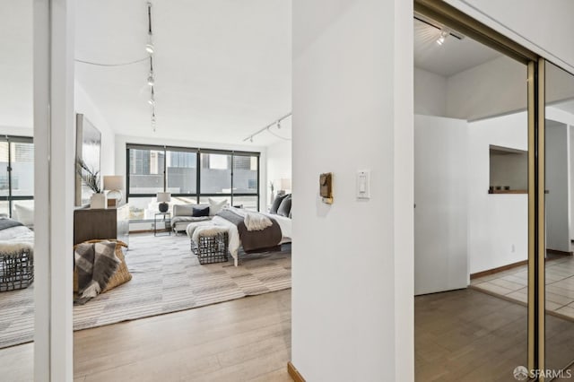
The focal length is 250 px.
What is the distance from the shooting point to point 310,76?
4.81 ft

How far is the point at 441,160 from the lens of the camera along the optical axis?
238 cm

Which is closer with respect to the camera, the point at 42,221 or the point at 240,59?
the point at 42,221

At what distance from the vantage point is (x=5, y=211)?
1184mm

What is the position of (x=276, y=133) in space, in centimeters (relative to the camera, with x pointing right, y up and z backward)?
(-27, 150, -656)

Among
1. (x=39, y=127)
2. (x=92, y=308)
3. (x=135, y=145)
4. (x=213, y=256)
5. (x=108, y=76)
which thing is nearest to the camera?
(x=39, y=127)

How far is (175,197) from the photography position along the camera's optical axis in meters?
7.38

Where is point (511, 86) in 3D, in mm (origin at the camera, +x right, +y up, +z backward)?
(1491, 693, -1676)

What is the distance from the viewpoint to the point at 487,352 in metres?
1.79

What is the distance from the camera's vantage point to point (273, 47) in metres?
2.71

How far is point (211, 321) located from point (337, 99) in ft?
7.15

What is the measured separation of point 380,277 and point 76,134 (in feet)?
13.9

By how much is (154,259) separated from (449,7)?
473cm

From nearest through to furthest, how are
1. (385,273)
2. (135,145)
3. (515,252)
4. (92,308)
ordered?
(385,273)
(515,252)
(92,308)
(135,145)

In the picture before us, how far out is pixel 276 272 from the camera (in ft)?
12.0

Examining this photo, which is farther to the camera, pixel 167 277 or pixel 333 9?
pixel 167 277

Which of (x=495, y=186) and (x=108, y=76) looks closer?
(x=495, y=186)

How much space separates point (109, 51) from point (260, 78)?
1701 millimetres

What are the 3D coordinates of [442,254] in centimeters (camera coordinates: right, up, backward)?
(151, -61, -245)

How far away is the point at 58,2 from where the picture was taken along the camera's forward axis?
1.18m

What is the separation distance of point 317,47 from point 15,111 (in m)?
1.51

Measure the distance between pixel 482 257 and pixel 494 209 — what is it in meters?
0.44

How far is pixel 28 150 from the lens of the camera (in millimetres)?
1190
